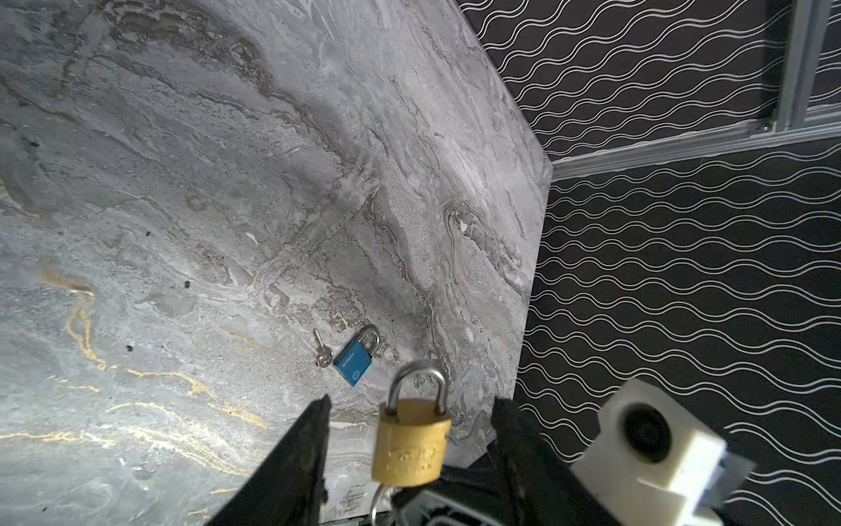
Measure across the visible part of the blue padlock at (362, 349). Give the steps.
Physical span ≈ 6.6 cm
Edges: (342, 375), (378, 331)
Span in pixels = sqrt((378 - 342)^2 + (375 - 331)^2) = 57 px
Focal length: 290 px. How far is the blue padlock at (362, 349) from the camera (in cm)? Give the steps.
Distance = focal length * physical span / span in pixels = 290 * 6.6 / 57 = 33.6 cm
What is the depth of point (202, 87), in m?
0.252
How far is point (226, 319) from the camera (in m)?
0.264
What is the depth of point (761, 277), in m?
0.473
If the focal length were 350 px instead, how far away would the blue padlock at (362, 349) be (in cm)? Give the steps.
Distance = focal length * physical span / span in pixels = 350 * 6.6 / 57 = 40.5 cm
